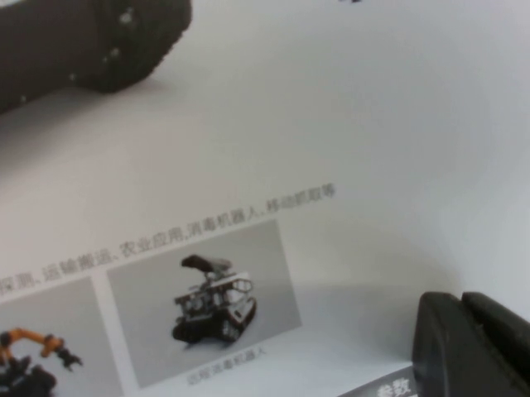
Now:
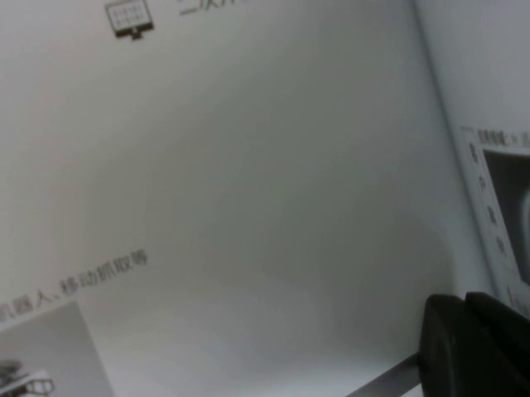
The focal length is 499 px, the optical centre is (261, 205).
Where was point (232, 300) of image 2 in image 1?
[397, 234]
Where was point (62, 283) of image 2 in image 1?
[268, 202]
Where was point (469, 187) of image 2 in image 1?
out of view
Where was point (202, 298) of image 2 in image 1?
[373, 229]
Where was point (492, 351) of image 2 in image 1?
on the gripper
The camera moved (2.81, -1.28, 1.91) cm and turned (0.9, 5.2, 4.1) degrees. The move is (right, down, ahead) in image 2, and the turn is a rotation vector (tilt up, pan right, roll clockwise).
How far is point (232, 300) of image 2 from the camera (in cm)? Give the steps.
Match in image 1: (397, 234)
Lens distortion: small
Corrected for the turn = (397, 234) rotated by (-0.9, -5.2, -4.1) degrees = (351, 233)
Shift in x = 351 - 232 = 119 px
Pixels from centre = 351 - 261 = 90 px
Depth = (focal length * move right - pixels from centre * move ahead) / shift = (499 * 2.81 - 90 * 1.91) / 119 = (1402.19 - 171.9) / 119 = 1230.29 / 119 = 10.3 cm
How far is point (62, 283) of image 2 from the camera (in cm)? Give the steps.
Match in image 1: (268, 202)
Lens distortion: small
Corrected for the turn = (268, 202) rotated by (-0.9, -5.2, -4.1) degrees = (223, 211)
Shift in x = 223 - 62 = 161 px
Pixels from centre = 223 - 261 = -38 px
Depth = (focal length * move right - pixels from centre * move ahead) / shift = (499 * 2.81 - (-38) * 1.91) / 161 = (1402.19 - (-72.58)) / 161 = 1474.77 / 161 = 9.2 cm
